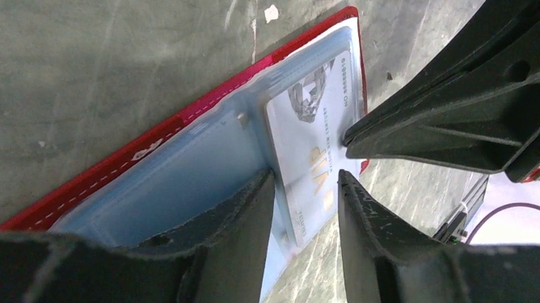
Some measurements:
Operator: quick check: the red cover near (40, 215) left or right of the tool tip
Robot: Easy: left.
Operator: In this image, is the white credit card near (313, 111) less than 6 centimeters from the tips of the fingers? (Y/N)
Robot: Y
